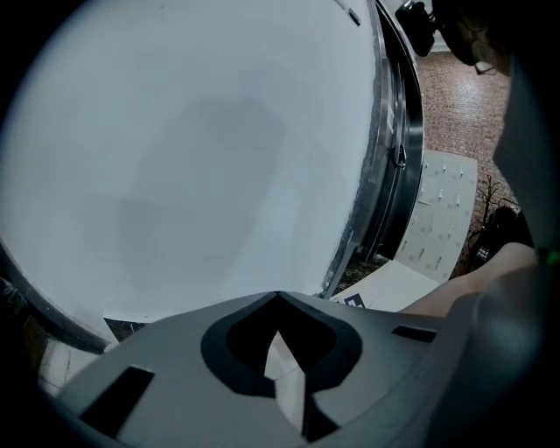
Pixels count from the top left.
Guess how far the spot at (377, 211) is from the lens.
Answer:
1025 mm
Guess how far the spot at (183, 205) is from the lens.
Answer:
162 mm
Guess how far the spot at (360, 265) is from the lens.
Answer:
955 mm
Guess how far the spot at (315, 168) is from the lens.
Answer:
260 mm
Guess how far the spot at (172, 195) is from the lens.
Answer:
151 mm
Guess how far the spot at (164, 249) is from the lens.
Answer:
162 mm
